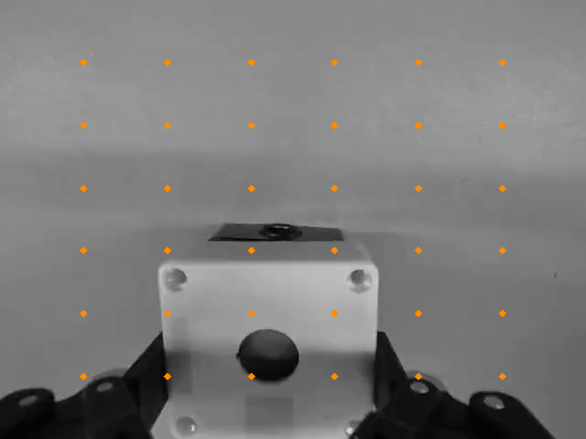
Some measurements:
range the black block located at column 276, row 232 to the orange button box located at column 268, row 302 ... 6.5 cm.
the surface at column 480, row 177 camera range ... 19.3 cm.
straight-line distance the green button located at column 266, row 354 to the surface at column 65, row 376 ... 17.1 cm.
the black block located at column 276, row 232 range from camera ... 18.8 cm.
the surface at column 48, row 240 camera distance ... 20.4 cm.
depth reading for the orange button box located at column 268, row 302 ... 12.7 cm.
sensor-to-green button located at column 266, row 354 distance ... 13.0 cm.
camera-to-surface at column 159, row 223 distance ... 20.1 cm.
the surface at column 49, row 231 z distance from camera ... 20.3 cm.
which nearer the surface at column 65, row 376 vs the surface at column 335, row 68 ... The surface at column 335, row 68.
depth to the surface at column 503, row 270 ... 20.4 cm.
